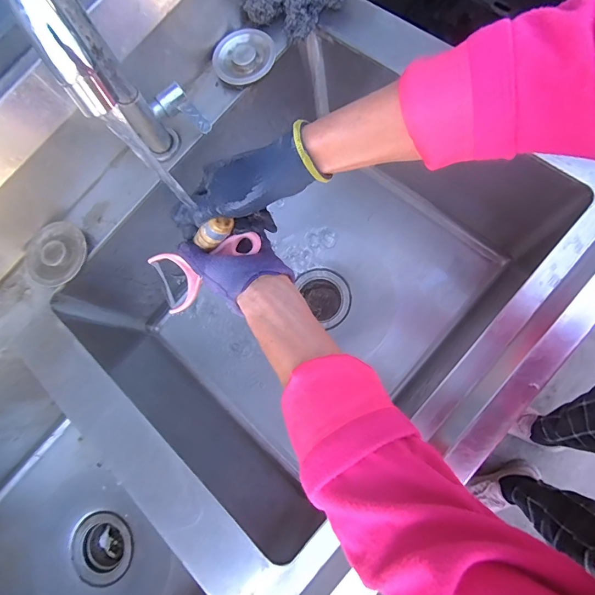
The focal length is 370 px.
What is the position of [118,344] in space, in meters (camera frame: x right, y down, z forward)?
(-0.259, 0.069, 0.543)

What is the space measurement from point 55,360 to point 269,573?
0.342 meters

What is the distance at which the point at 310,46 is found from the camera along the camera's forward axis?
526 mm

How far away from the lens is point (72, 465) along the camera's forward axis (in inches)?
26.60

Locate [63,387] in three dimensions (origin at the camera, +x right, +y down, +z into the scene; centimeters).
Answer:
(-28.0, 10.8, 44.8)

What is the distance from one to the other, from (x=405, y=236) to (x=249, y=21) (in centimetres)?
40.1

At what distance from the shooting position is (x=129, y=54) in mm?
422

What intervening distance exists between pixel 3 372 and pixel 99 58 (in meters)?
0.415

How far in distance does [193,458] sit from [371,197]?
0.493 meters

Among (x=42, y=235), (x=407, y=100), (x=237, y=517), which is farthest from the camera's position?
(x=42, y=235)

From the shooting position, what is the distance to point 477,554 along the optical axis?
0.617ft

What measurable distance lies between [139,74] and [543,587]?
0.575 m

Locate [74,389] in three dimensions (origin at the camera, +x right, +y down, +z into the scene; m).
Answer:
(-0.264, 0.109, 0.443)

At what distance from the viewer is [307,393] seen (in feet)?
0.932

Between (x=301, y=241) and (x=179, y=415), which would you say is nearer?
(x=179, y=415)

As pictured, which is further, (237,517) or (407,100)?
(237,517)

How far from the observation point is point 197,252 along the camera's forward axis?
38.5cm

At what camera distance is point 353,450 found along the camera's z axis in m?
0.248

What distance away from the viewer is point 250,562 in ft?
1.203

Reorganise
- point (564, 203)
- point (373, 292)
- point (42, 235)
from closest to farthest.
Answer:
point (564, 203) → point (42, 235) → point (373, 292)

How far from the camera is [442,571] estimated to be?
185mm

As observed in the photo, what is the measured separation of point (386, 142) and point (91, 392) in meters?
0.415

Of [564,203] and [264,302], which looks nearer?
[264,302]
